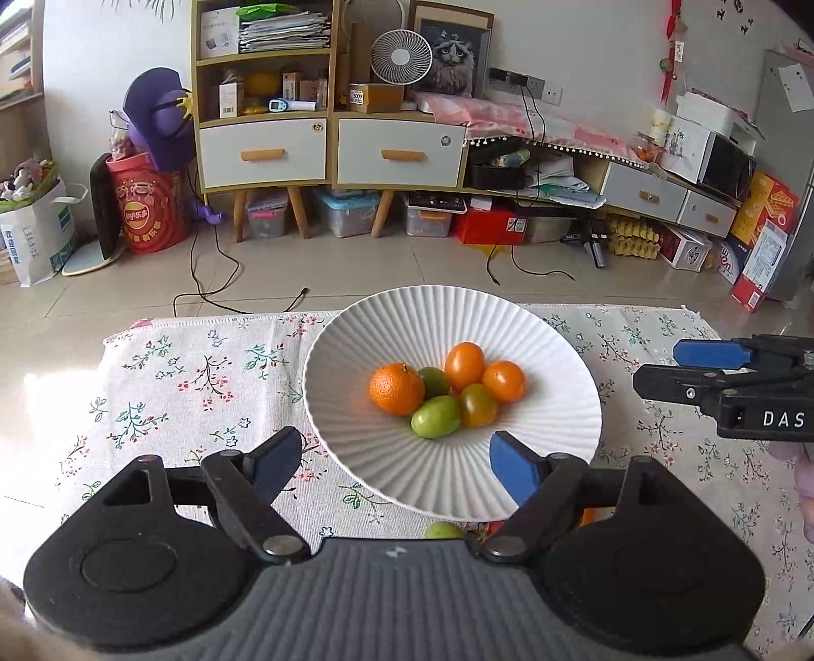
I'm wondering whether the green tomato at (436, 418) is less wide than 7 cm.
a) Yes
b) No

a)

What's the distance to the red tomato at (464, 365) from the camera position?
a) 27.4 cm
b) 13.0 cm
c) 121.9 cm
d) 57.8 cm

a)

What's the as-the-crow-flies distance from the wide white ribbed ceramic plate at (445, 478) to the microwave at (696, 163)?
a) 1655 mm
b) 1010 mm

a)

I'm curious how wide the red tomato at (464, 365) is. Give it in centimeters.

3.2 cm

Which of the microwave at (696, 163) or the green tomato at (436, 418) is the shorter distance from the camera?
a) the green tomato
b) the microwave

a)

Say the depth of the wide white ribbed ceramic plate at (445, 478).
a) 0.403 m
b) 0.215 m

b)

